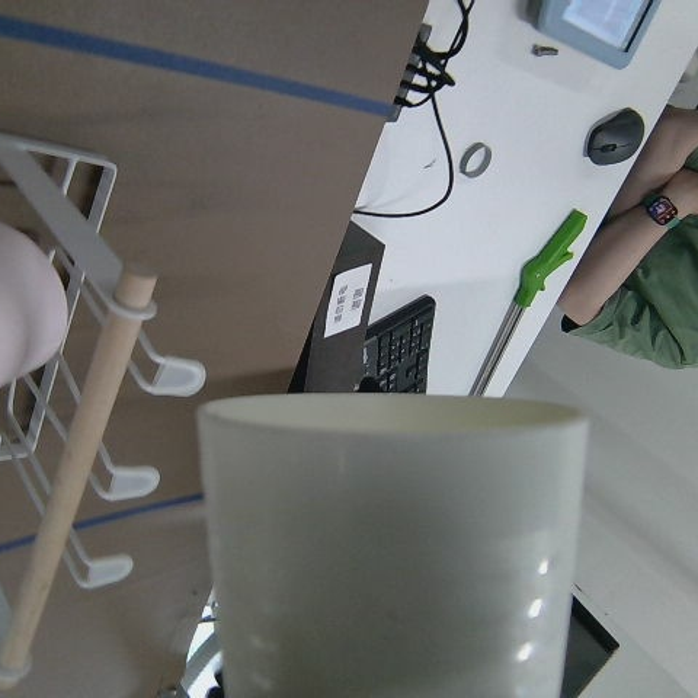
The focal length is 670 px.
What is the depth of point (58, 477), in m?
0.290
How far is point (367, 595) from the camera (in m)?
0.114
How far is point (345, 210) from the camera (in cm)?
56.0
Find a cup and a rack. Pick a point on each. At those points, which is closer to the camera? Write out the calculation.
Cup: pixel (394, 531), depth ≈ 11.2 cm
Rack: pixel (114, 294), depth ≈ 25.7 cm
Depths: 11.2 < 25.7
Closer to the camera: cup
